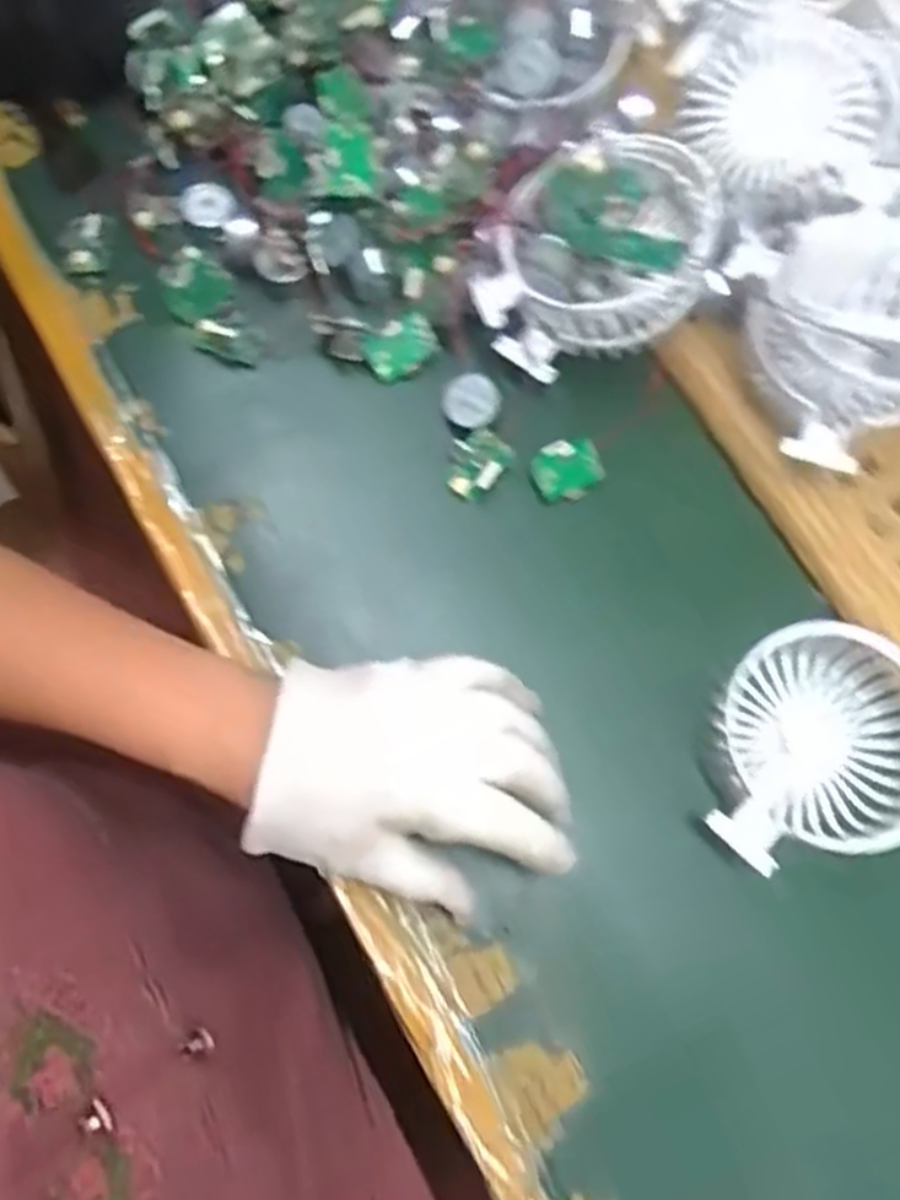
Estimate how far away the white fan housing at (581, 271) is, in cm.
39.5
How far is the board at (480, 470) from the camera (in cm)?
40.5
